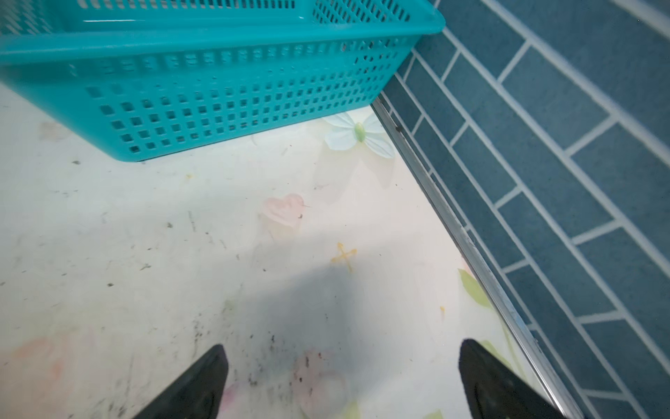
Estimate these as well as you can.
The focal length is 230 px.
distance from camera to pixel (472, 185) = 29.6 cm.
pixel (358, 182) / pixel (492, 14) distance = 20.3 cm.
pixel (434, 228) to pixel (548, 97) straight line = 14.5 cm.
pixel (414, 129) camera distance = 36.0 cm.
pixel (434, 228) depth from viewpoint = 25.0 cm.
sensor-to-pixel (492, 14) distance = 23.3 cm.
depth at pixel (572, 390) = 24.7 cm.
